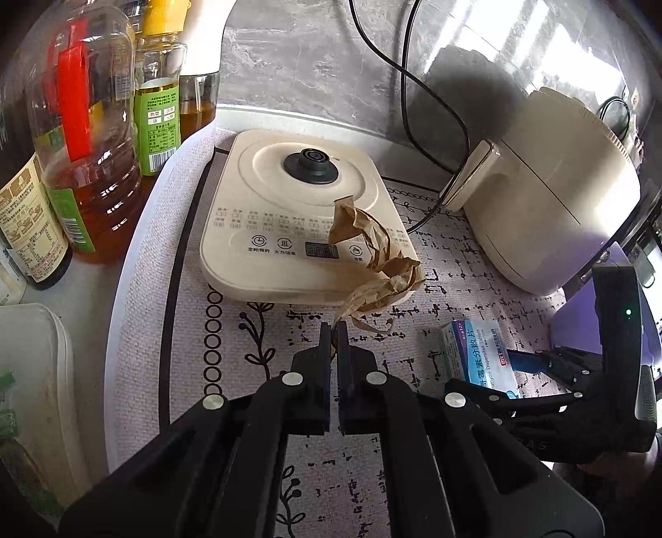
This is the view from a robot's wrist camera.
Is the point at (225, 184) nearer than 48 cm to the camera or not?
Yes.
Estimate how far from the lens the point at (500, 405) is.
11.0 cm.
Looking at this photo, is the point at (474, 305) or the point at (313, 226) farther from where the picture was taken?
The point at (474, 305).
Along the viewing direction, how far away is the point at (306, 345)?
16.4 cm.
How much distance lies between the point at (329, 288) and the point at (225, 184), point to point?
12.4 cm.
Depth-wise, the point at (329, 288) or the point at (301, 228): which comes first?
The point at (329, 288).
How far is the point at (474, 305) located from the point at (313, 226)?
18.8 cm.
